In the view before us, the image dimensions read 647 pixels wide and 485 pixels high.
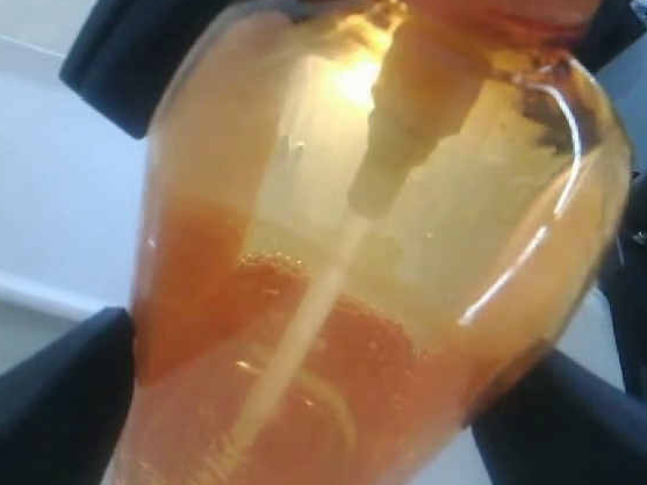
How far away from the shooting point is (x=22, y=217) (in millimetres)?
291

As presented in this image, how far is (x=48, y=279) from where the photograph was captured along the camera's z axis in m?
0.271

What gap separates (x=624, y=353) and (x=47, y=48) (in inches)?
16.81

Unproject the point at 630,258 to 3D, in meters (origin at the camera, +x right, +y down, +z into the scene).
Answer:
(0.199, 0.010, 0.381)

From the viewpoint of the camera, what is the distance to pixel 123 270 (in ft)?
0.937

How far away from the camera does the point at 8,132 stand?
33.0 centimetres

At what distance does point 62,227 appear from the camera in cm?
29.3

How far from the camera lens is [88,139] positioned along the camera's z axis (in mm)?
343

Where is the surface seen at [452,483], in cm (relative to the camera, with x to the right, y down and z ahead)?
(5.7, 10.8, 26.4)

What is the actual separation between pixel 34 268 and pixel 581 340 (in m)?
0.304

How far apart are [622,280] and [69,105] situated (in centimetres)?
36.9

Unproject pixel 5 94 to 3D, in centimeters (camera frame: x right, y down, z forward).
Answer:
(-19.9, -9.2, 35.2)

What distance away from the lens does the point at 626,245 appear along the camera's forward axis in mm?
386

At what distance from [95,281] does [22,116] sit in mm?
136

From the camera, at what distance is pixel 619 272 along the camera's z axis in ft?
1.233

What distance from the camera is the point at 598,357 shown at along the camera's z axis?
34.2 cm

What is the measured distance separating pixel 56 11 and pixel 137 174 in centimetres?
19.6

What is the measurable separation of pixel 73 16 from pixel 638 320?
45.1 cm
